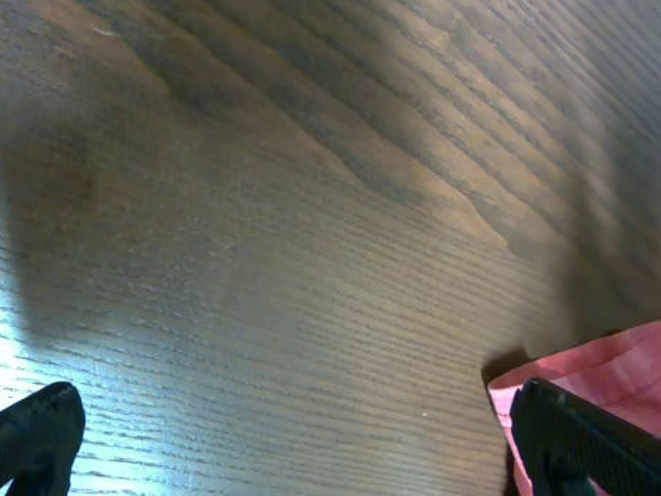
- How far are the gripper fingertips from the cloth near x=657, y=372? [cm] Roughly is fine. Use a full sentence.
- The Euclidean distance from the gripper fingertips to the cloth near x=657, y=372 is 27 centimeters.
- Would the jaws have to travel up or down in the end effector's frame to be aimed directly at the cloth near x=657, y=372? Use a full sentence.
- To aim directly at the cloth near x=657, y=372, the end effector must shift, in its own frame, down.
